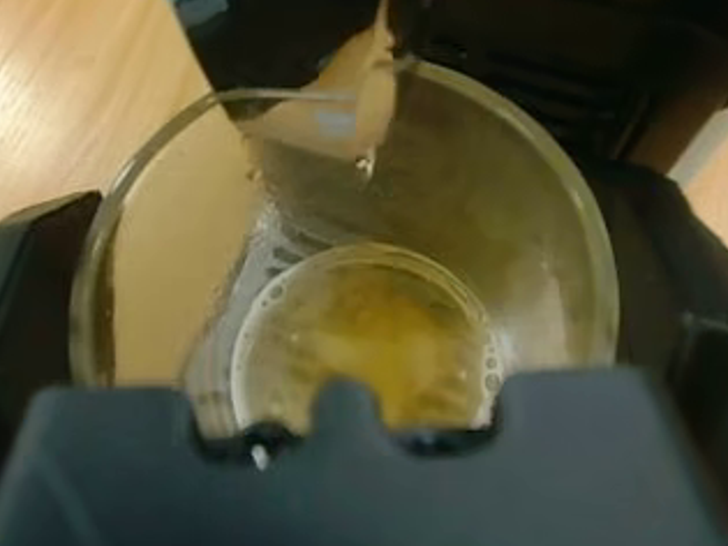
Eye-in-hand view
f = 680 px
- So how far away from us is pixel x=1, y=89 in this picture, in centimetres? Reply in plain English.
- In this image, the depth of pixel x=1, y=89 is roughly 23.5 centimetres.
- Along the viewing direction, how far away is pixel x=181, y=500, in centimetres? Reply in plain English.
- The range from the camera to pixel x=181, y=500 is 5.0 centimetres.
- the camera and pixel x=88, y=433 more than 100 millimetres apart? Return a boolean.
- false
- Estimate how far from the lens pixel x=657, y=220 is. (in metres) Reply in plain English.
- Measured from the camera, pixel x=657, y=220 is 0.095 metres away.
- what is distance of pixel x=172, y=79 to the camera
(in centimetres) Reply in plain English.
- From where the picture was taken, pixel x=172, y=79 is about 23.2 centimetres away.
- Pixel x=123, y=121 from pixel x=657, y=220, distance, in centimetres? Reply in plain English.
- The actual distance between pixel x=123, y=121 and pixel x=657, y=220 is close to 18.5 centimetres.
